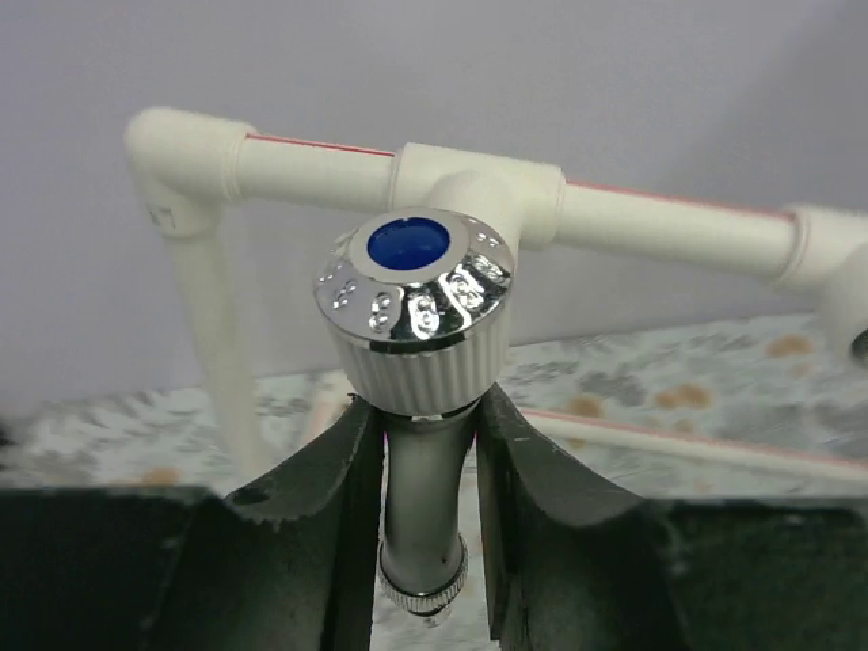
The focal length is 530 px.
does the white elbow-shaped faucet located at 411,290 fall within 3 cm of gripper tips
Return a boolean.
false
